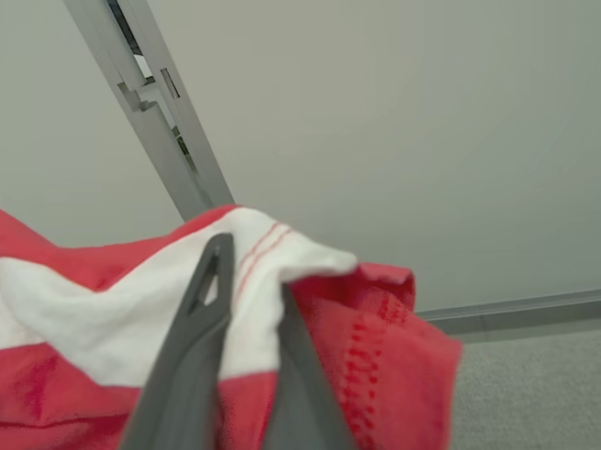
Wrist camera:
**Question:** How far away from the viewer does the spot at (116, 178) sit? Answer in cm. Roughly is fine. Say it as you would aloud.
**Answer:** fifty-three centimetres

**Question:** How far away from the viewer does the spot at (109, 227) sit? Answer in cm. Roughly is fine. Say it as you would aloud.
**Answer:** fifty-seven centimetres

**Question:** How far away from the viewer does the spot at (332, 164) sit? Answer in cm. Roughly is fine. Say it as you would aloud.
**Answer:** fifty-one centimetres

**Question:** How far away from the viewer does the spot at (114, 317) sit? Answer in cm. Roughly is fine. Say it as you would aloud.
**Answer:** twelve centimetres

